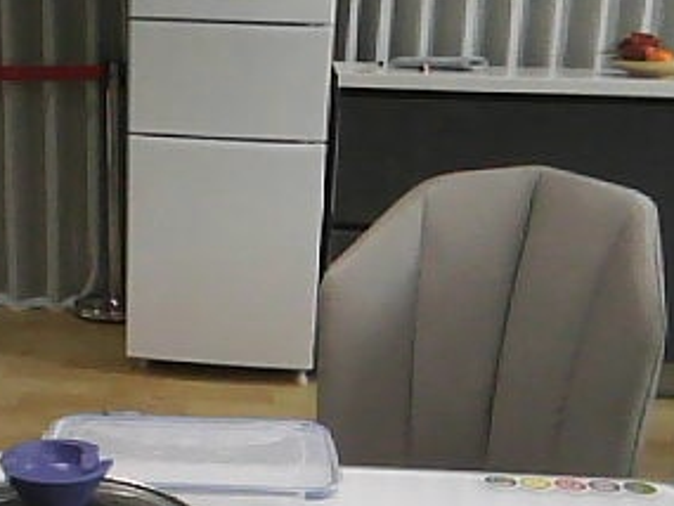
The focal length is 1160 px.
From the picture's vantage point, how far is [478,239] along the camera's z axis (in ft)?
5.700

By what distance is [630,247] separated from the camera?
1.595 meters

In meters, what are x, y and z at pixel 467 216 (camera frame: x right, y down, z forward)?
(0.189, -0.053, 1.748)

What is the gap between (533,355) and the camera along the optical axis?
1.688 m

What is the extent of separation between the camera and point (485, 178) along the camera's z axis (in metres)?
1.785

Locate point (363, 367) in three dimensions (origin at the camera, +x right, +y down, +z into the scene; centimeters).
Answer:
(3.8, 16.9, 171.6)

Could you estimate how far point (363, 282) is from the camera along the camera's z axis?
1.700 m

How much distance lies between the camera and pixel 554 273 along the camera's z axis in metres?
1.678

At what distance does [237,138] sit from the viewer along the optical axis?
3.584 meters

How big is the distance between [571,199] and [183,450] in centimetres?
103.3

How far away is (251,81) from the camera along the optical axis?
11.604 feet

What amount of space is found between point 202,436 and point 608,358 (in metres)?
0.868

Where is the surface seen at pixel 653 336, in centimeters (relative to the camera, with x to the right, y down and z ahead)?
(39.8, 10.8, 152.3)

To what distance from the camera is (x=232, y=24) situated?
3.496 m
